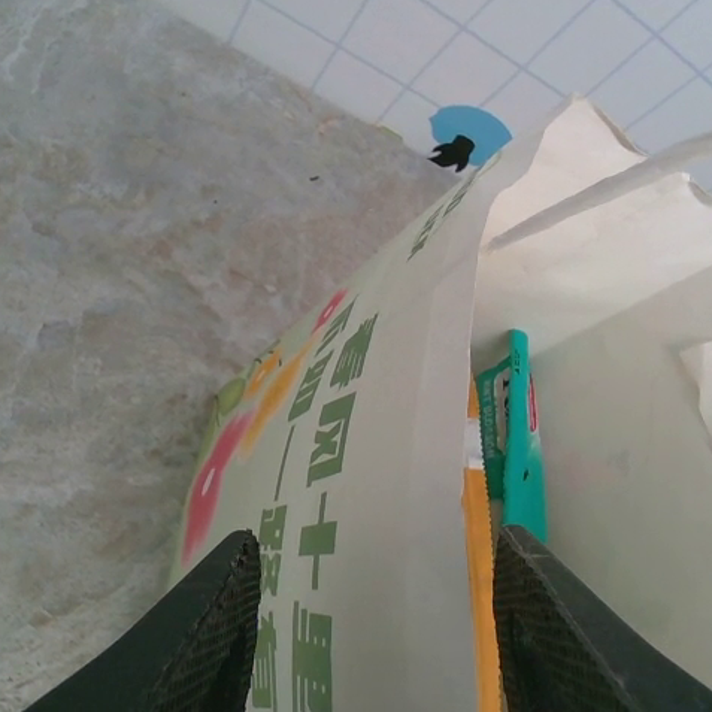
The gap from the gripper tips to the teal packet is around 18.4 cm.
